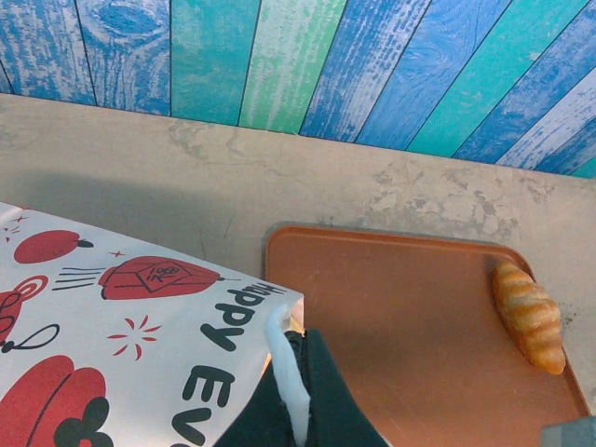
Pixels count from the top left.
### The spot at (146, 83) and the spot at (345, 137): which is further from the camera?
spot at (345, 137)

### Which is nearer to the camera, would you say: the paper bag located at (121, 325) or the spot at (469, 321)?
paper bag located at (121, 325)

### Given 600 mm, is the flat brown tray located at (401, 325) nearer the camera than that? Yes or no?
Yes

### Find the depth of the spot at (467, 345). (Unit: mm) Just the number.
428

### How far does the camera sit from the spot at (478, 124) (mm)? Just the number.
584

